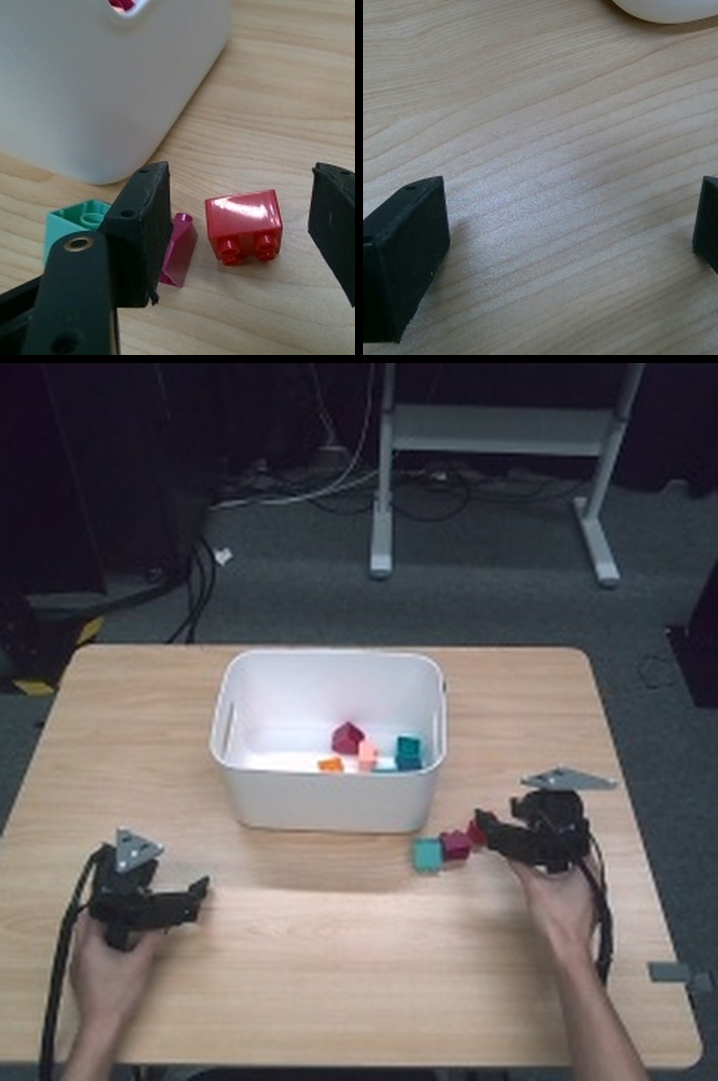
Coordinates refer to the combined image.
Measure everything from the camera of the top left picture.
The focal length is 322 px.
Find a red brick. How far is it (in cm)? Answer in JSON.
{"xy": [243, 224], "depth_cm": 12.9}
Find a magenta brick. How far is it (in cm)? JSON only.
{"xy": [178, 249], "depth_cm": 13.7}
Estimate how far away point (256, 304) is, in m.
0.148
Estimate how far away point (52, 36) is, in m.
0.104
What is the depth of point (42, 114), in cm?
12.7
